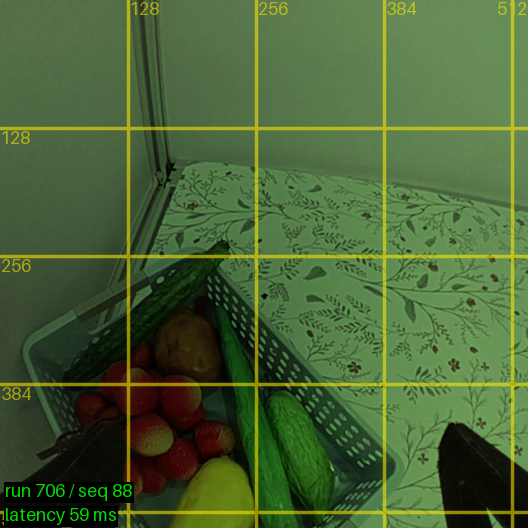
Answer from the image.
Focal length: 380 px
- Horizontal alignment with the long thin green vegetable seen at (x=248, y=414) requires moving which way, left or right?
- left
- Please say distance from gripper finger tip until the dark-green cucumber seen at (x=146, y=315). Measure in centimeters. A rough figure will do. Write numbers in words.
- twenty-seven centimetres
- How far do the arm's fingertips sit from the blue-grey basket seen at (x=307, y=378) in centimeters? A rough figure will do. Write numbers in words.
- twenty-three centimetres
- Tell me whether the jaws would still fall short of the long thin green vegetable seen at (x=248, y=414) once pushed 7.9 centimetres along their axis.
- yes
